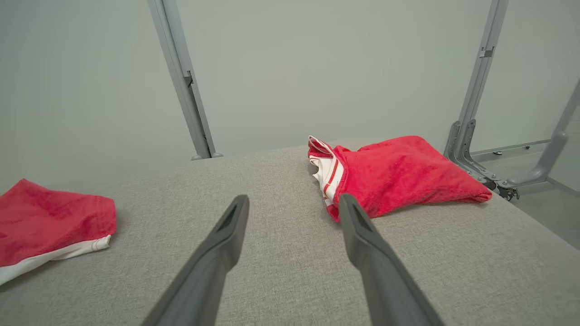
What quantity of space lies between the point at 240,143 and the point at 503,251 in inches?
28.51

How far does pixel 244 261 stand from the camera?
215 mm

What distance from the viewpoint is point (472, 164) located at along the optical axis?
93.5 centimetres

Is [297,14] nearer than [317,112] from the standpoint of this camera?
Yes

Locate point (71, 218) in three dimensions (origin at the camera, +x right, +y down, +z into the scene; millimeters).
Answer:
(-245, 41, 244)

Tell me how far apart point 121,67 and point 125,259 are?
642mm

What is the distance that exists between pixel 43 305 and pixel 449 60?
43.43 inches

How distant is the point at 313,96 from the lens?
2.463 ft

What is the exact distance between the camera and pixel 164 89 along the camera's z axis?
0.67 meters

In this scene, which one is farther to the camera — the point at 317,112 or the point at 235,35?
the point at 317,112

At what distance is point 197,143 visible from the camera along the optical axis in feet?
2.54

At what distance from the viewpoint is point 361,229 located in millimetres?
82

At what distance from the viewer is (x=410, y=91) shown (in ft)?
2.62

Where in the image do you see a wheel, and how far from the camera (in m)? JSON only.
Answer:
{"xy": [498, 185], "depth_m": 0.804}

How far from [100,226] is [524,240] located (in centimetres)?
46.1

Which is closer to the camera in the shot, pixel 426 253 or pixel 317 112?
pixel 426 253

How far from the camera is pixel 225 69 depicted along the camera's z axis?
26.19 inches

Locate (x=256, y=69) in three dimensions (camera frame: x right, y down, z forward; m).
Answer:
(-0.101, -0.340, 0.680)
